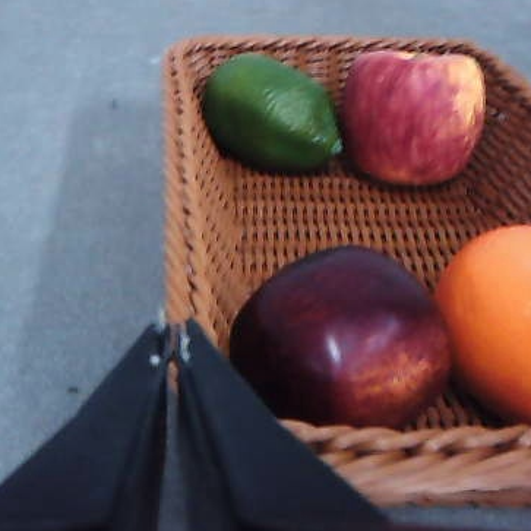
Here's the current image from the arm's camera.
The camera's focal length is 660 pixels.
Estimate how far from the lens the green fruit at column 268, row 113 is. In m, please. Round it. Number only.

0.34

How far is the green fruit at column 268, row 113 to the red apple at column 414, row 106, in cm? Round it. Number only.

7

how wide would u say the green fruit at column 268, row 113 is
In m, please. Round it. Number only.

0.06

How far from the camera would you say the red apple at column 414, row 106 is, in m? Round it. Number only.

0.32

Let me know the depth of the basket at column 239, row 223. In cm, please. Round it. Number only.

33

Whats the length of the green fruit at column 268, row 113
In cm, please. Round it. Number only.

8

